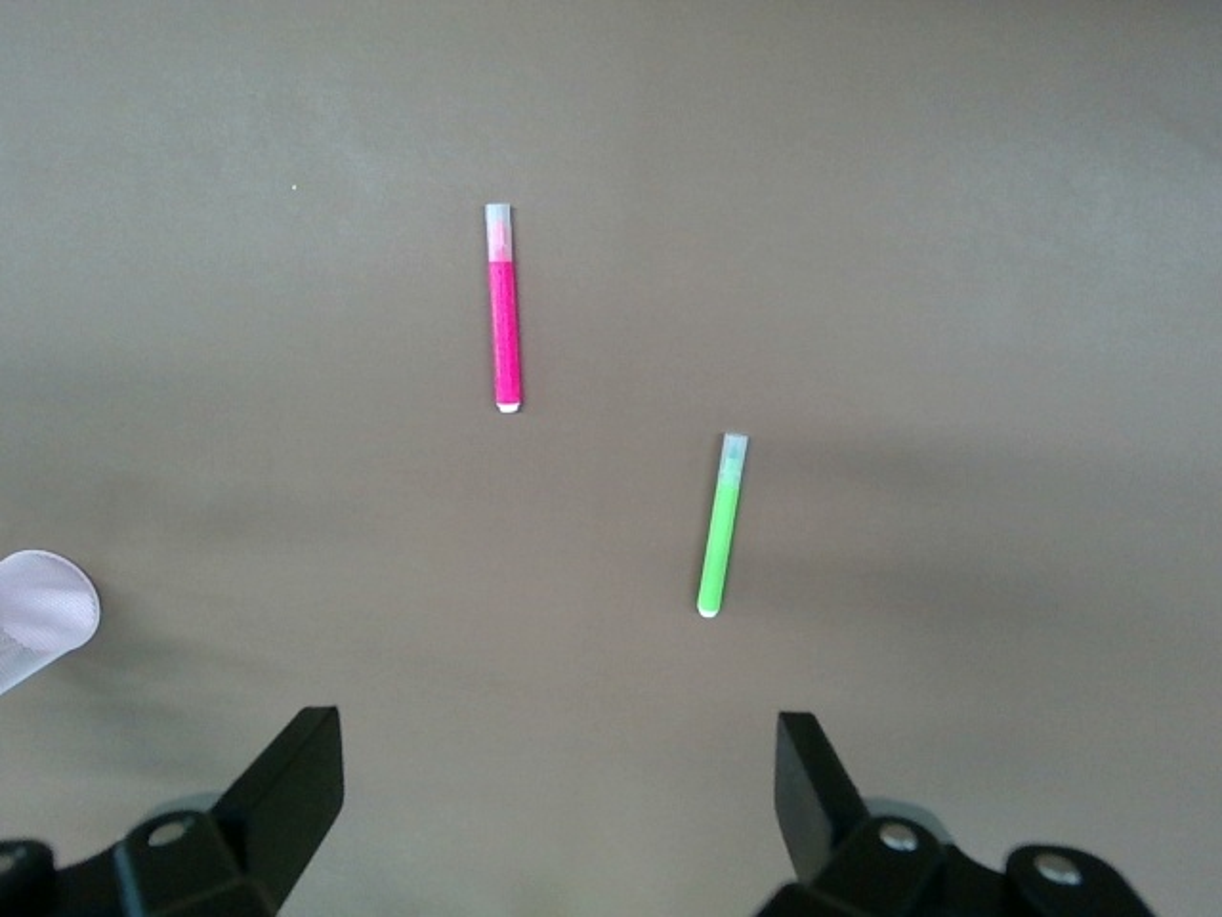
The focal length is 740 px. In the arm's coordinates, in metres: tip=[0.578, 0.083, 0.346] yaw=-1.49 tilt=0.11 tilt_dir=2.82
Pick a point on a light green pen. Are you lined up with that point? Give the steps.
Light green pen: at (720, 524)
Going straight down, the gripper lands at: (616, 440)
Offset right in the picture ≈ 0.072 m
Offset up in the picture ≈ -0.058 m
Picture right, in the arm's axes = (cos(yaw), sin(yaw)) = (cos(-1.49), sin(-1.49)) = (0.081, -0.997)
Picture up, in the arm's axes = (-sin(yaw), cos(yaw)) = (0.997, 0.081)
Move = offset right × picture right + offset up × picture up = 0.072 × (0.081, -0.997) + (-0.058) × (0.997, 0.081) = (-0.052, -0.076) m
Goal = tip + move = (0.578, 0.083) + (-0.052, -0.076) = (0.526, 0.007) m
Length of the move = √((-0.052)² + (-0.076)²) = 0.092 m
Lined up (within 0.02 m)? 0.092 ≥ 0.02, so no
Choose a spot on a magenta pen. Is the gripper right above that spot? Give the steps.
Magenta pen: at (505, 306)
Going straight down, the gripper lands at: (616, 440)
Offset right in the picture ≈ -0.071 m
Offset up in the picture ≈ 0.090 m
Picture right, in the arm's axes = (cos(yaw), sin(yaw)) = (cos(-1.49), sin(-1.49)) = (0.081, -0.997)
Picture up, in the arm's axes = (-sin(yaw), cos(yaw)) = (0.997, 0.081)
Move = offset right × picture right + offset up × picture up = -0.071 × (0.081, -0.997) + 0.090 × (0.997, 0.081) = (0.084, 0.078) m
Goal = tip + move = (0.578, 0.083) + (0.084, 0.078) = (0.662, 0.161) m
Length of the move = √(0.084² + 0.078²) = 0.115 m
Lined up (within 0.02 m)? 0.115 ≥ 0.02, so no
